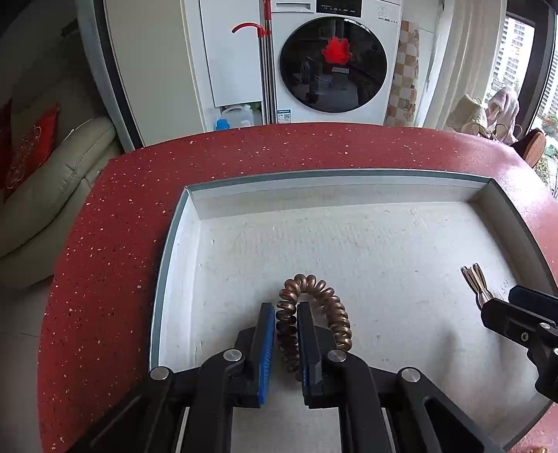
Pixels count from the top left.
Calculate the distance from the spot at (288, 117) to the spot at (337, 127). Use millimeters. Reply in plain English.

879 millimetres

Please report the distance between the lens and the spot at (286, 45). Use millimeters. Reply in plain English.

Around 787 millimetres.

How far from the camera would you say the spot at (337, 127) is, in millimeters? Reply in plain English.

It's 288 millimetres away.

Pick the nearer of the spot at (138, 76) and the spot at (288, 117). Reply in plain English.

The spot at (138, 76), by the look of it.

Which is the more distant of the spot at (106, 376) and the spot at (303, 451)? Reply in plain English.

The spot at (106, 376) is the farther one.

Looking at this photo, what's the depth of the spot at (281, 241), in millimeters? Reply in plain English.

Its depth is about 168 millimetres.

